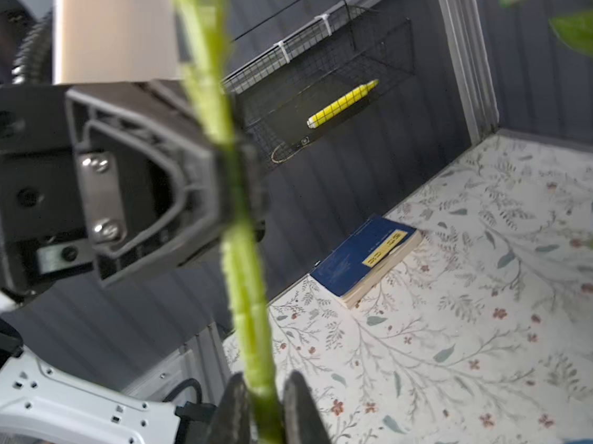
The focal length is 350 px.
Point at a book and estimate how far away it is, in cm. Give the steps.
Pixel: (375, 248)
Endpoints: (328, 291), (401, 223)
Apparent size = sqrt((401 - 328)**2 + (291 - 223)**2) = 100 px
Real size ~ 18.5 cm
Distance = focal length * real size / apparent size = 350 * 18.5 / 100 = 64.8 cm
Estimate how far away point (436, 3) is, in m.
0.702
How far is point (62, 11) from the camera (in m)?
0.125
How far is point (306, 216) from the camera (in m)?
0.747
